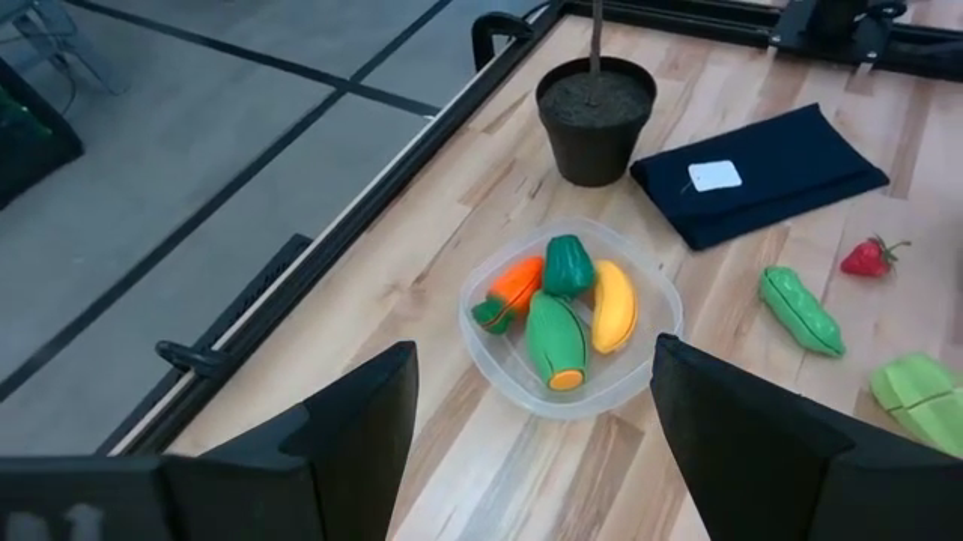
**Question:** Horizontally, is the gripper to the left or right of the yellow banana in the frame?
(A) right (B) left
**Answer:** (B) left

**Question:** The green pepper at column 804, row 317 doesn't move. Which way, right or left, does the yellow banana need to travel in the image to reach it?
(A) left (B) right
**Answer:** (B) right

**Question:** Would the fingertips end up short of the green pepper if the gripper moved forward exactly 20 cm?
(A) No (B) Yes
**Answer:** (B) Yes

